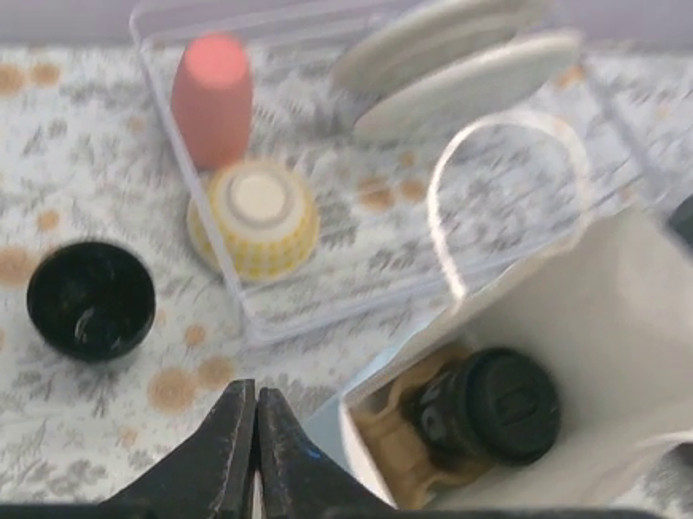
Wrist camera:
Would nudging the camera rightward bring the pink cup at (x=212, y=94) closer to the middle of the view?
Answer:
No
In Hebrew reading order, which of the pink cup at (x=212, y=94) or the lidless black cup at (x=91, y=298) would be read first?
Answer:
The pink cup
If you index the photo as a matrix with rows counted from the top, does the pink cup at (x=212, y=94) sit in a later row than the lidless black cup at (x=91, y=298)?
Answer:
No
Suppose a half-photo thumbnail must include the lidless black cup at (x=91, y=298). Which half, right or left, should it show?
Answer:
Left
